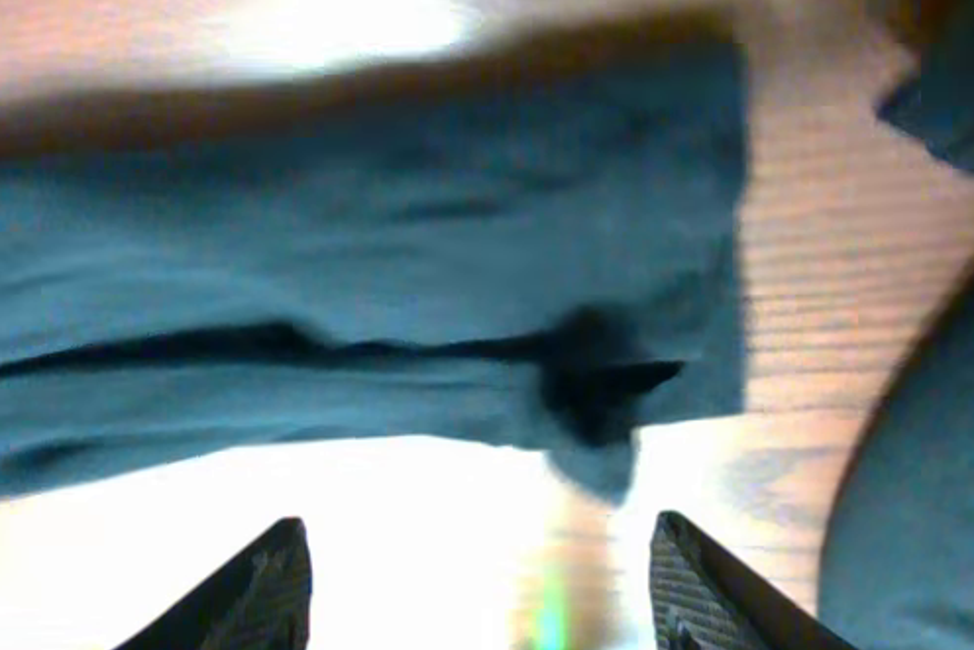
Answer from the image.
**Question:** I need to line up with the dark garment at (438, 271). How far sideways? Answer in a sentence.
**Answer:** Seen from the wrist camera, the dark garment at (438, 271) is offset from the fingertips by 0.009m to the left.

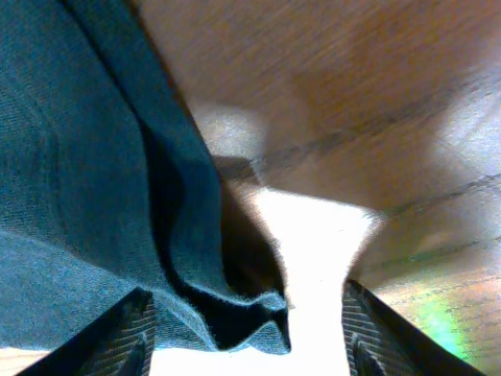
**Question:** I need to line up with the fabric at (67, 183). How far sideways? Answer in a sentence.
**Answer:** Seen from the wrist camera, the fabric is offset from the fingertips by 0.042m to the left.

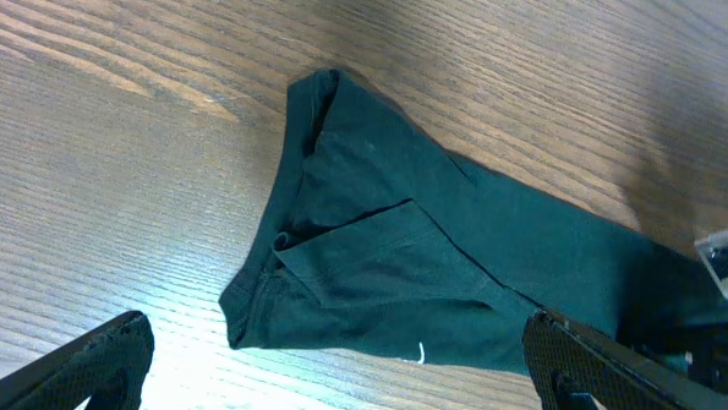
**Question:** I need to line up with the dark garment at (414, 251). How far sideways? Answer in a sentence.
**Answer:** Seen from the wrist camera, the dark garment is offset from the fingertips by 0.055m to the right.

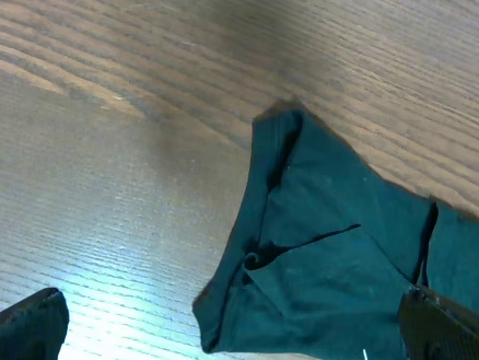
**Question:** I need to line up with the dark garment at (335, 234). How far sideways? Answer in a sentence.
**Answer:** Seen from the wrist camera, the dark garment at (335, 234) is offset from the fingertips by 0.084m to the right.

